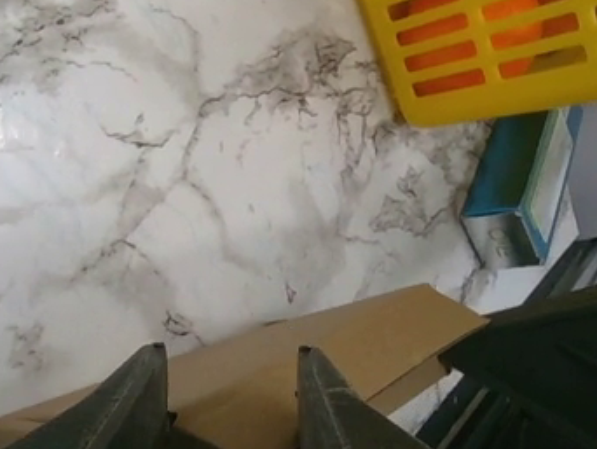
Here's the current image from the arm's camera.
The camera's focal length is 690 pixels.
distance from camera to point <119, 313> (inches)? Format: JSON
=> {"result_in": 9.2}
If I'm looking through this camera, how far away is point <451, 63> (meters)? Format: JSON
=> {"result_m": 0.366}
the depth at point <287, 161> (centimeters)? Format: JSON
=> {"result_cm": 32.1}
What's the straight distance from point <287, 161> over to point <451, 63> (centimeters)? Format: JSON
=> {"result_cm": 11.0}
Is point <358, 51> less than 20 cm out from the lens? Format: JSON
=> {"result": false}
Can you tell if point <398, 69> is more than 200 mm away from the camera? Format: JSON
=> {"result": true}
